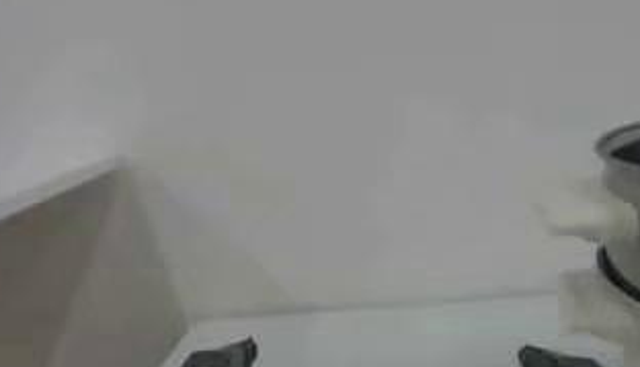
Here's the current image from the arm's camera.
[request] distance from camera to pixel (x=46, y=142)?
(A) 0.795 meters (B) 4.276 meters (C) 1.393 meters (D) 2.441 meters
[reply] A
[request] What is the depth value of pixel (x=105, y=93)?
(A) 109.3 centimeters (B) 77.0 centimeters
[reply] B
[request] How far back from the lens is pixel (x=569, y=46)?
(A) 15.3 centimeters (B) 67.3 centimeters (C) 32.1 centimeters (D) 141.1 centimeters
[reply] B
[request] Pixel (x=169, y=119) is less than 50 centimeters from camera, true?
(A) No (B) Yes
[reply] A
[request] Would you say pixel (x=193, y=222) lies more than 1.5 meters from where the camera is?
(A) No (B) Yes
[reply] A
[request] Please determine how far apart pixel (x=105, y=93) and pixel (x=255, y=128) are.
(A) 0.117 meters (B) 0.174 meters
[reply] B
